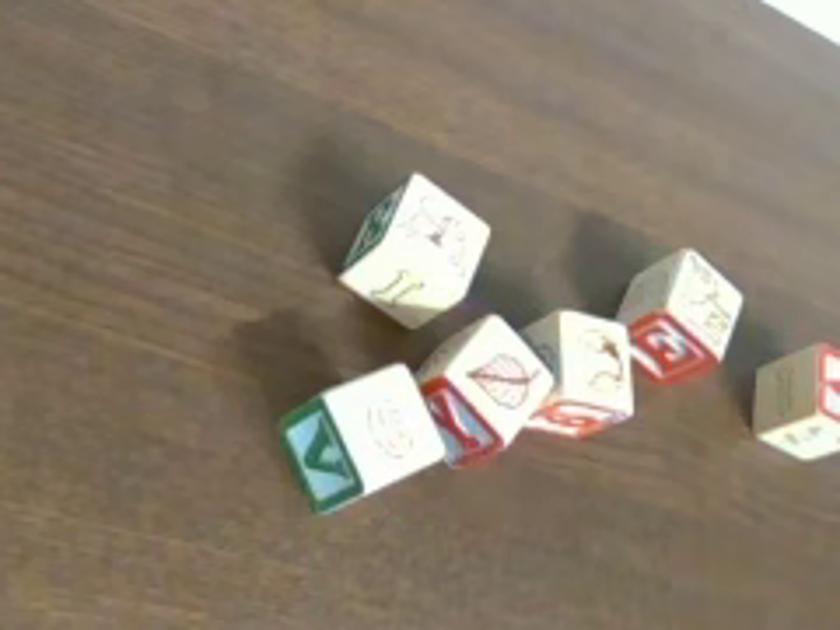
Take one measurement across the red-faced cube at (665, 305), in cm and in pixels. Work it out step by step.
Real size ≈ 4.2 cm
Opposite edges: (637, 276), (718, 358)
Apparent size = √((718 - 637)² + (358 - 276)²) = 115 px
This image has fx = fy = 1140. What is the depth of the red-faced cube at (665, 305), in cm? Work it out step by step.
Distance from the camera = focal length × real size / apparent size = 1140 × 4.2 / 115 = 41.6 cm
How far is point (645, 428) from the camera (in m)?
0.409
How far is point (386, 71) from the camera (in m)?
0.393
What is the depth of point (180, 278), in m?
0.334
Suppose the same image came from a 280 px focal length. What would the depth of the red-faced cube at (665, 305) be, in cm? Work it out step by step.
Distance from the camera = focal length × real size / apparent size = 280 × 4.2 / 115 = 10.2 cm
